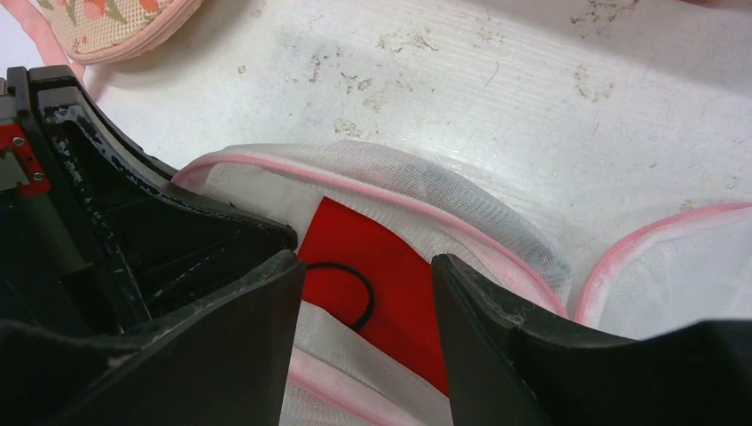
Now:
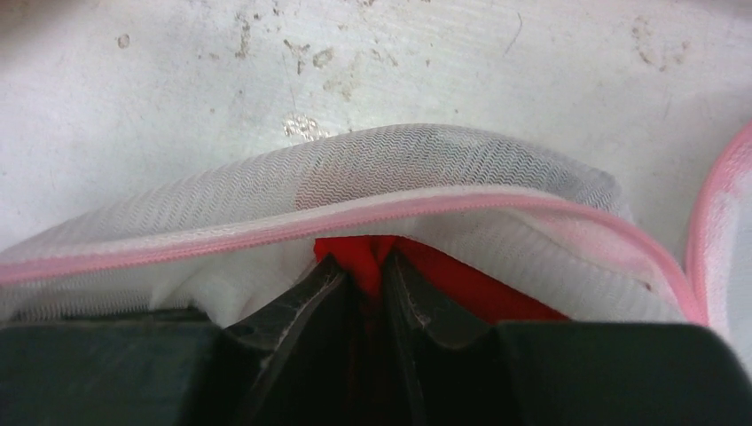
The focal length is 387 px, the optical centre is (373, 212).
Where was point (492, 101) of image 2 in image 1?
[473, 117]
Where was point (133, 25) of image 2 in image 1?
[249, 59]
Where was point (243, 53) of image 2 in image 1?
[314, 79]
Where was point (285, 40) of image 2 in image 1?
[341, 72]
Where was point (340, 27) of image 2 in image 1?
[377, 65]
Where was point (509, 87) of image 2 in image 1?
[486, 108]
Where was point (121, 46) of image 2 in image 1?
[240, 72]
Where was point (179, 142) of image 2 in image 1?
[267, 133]
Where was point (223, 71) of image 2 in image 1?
[300, 90]
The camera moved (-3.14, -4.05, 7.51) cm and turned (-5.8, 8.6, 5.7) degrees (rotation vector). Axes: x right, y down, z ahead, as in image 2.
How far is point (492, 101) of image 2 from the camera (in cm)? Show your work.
Match in image 1: (473, 117)
Lens distortion: small
With the camera's turn undone = (473, 117) rotated by (5.8, -8.6, -5.7) degrees = (403, 71)
Parallax in x = 403 - 492 = -89 px
Pixels from centre = 403 - 373 = 30 px
Depth = (focal length * move right - pixels from centre * move ahead) / parallax = (387 * (-3.14) - 30 * 7.51) / (-89) = (-1215.18 - 225.3) / (-89) = -1440.48 / (-89) = 16.2 cm
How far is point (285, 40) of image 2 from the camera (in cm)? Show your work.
Match in image 1: (341, 72)
Lens distortion: small
With the camera's turn undone = (341, 72) rotated by (5.8, -8.6, -5.7) degrees = (262, 28)
Parallax in x = 262 - 285 = -23 px
Pixels from centre = 262 - 373 = -111 px
Depth = (focal length * move right - pixels from centre * move ahead) / parallax = (387 * (-3.14) - (-111) * 7.51) / (-23) = (-1215.18 - (-833.61)) / (-23) = -381.57 / (-23) = 16.6 cm
